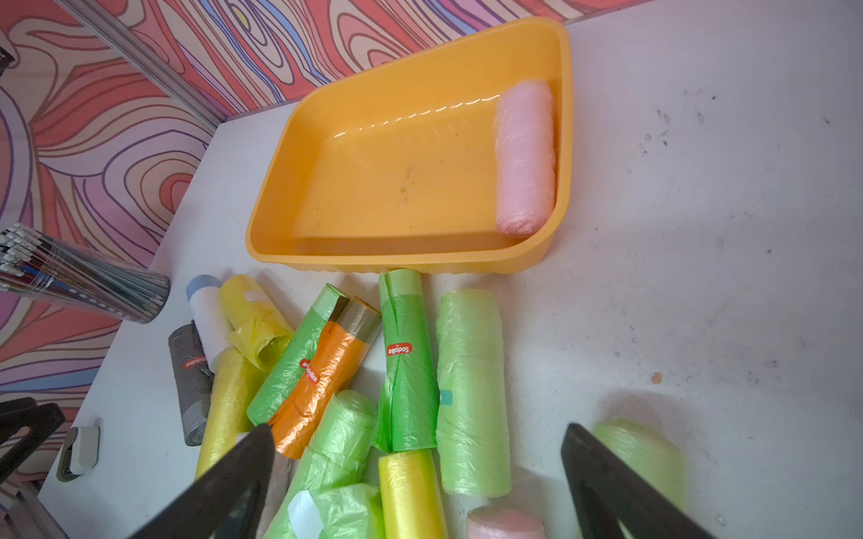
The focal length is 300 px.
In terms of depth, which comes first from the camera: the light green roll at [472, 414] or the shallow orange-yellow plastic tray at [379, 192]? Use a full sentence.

When the light green roll at [472, 414] and the shallow orange-yellow plastic tray at [379, 192] are compared by distance to the camera, the closer is the light green roll.

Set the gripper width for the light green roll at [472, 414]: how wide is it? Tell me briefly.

The width of the light green roll at [472, 414] is 4.9cm.

